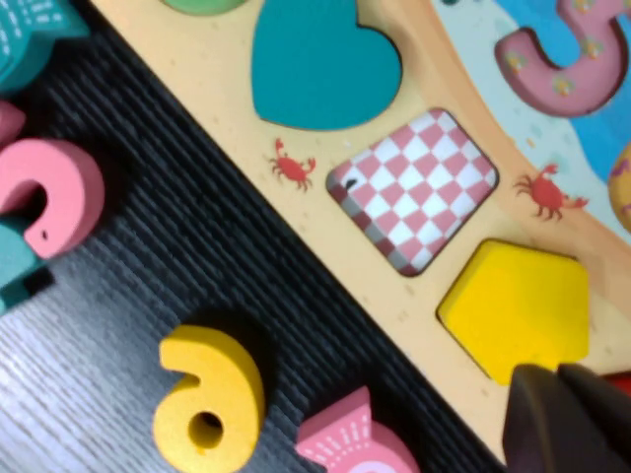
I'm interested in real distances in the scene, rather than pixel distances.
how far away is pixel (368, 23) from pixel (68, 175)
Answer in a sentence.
A string stretched from pixel (68, 175) to pixel (368, 23) would measure 8 centimetres.
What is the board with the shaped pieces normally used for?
Teaching children shapes and numbers
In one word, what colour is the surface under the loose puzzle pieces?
Black
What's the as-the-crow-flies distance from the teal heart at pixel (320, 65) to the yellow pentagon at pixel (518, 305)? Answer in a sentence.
Taking depth into account, the teal heart at pixel (320, 65) and the yellow pentagon at pixel (518, 305) are 7 centimetres apart.
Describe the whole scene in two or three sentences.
A colourful children's puzzle board with a beach design lies on a dark surface, with a teal heart and a yellow pentagon among its shapes and small red crabs printed on it. Loose yellow, pink and teal pieces lie on the dark surface beside it. Part of a dark gripper shows at the lower right edge.
